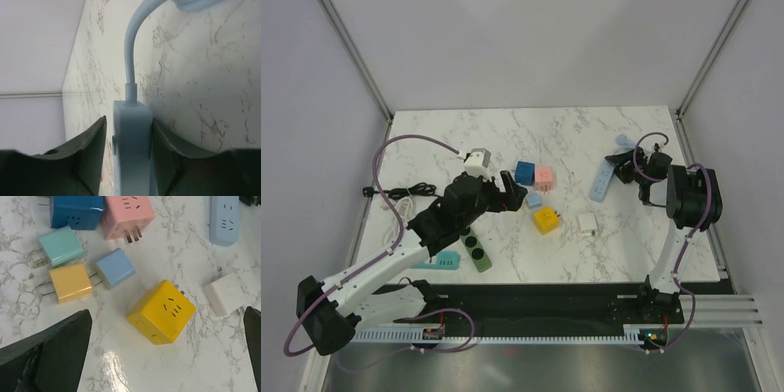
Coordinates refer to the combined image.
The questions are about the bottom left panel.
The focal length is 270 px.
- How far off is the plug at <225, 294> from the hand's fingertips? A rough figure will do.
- 29 centimetres
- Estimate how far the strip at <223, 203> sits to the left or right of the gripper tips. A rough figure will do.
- Right 10 centimetres
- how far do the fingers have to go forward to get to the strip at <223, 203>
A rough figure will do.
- 33 centimetres
